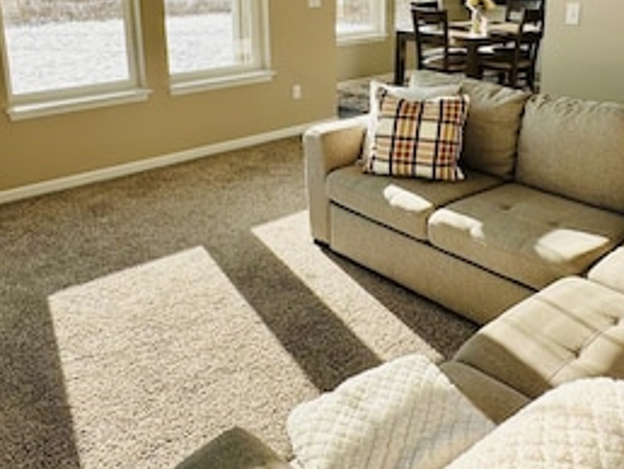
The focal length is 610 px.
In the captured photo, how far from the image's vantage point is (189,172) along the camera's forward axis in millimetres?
4351

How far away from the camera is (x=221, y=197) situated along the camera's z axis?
389cm

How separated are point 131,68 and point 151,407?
2.72 metres

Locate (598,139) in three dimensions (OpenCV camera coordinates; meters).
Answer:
(1.14, -0.39, 2.34)

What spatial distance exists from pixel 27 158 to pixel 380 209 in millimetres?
2439

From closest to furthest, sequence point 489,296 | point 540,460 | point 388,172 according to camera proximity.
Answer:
point 540,460
point 489,296
point 388,172

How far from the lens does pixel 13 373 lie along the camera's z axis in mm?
2391

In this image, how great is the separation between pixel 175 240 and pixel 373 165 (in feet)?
3.83

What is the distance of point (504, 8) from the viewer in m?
8.19

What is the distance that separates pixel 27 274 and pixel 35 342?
0.60 metres

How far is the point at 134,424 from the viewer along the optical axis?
213cm

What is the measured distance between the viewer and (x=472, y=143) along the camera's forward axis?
108 inches

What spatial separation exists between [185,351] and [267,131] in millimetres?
2887

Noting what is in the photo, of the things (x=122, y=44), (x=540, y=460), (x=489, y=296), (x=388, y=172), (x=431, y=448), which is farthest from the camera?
(x=122, y=44)

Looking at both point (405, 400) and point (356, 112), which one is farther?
point (356, 112)

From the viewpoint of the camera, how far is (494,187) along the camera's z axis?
2639 millimetres

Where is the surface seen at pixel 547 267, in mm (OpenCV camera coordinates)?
(802, 89, 2087)

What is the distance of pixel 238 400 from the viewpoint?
2.19 m

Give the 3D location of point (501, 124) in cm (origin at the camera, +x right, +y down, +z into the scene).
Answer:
(85, -51, 264)

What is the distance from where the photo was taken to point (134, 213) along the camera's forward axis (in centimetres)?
368

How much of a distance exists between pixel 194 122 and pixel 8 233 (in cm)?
155

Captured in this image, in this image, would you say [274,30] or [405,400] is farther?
[274,30]
